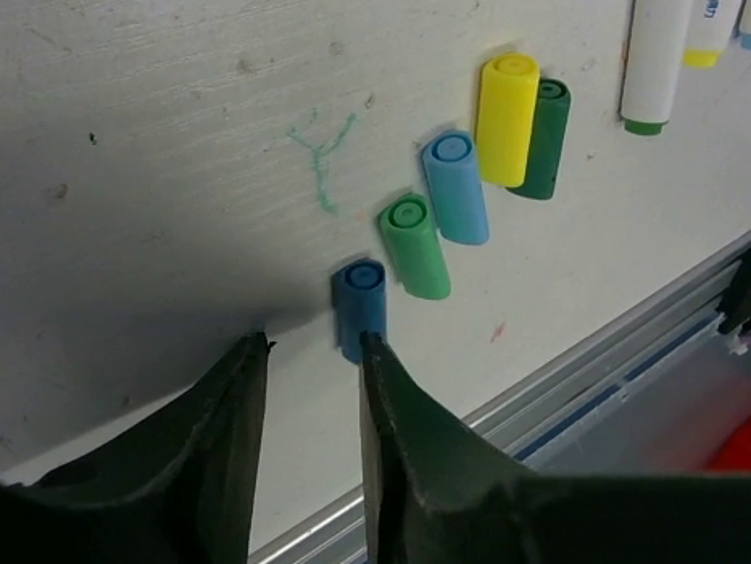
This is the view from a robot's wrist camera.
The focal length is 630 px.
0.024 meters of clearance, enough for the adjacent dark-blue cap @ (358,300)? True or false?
True.

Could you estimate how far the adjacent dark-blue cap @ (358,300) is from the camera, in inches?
6

